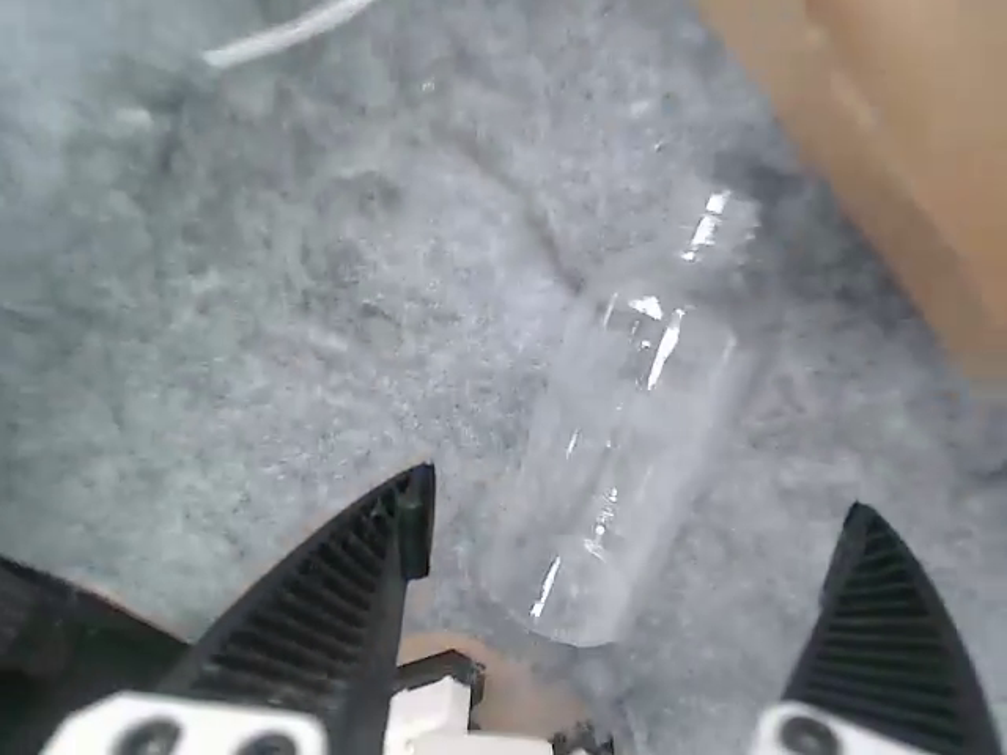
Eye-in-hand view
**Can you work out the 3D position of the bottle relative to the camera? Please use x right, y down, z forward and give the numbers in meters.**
0.037, -0.005, 0.187

